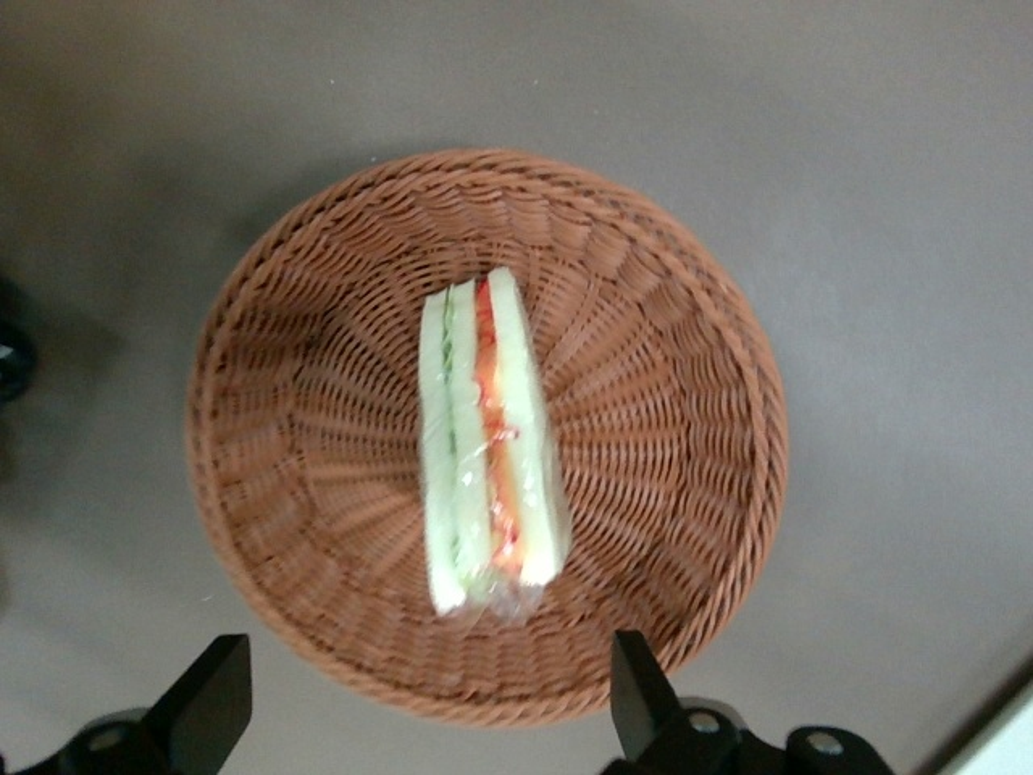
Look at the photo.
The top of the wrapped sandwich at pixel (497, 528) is 13.0cm above the table.
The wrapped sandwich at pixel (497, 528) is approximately 5.4cm in width.
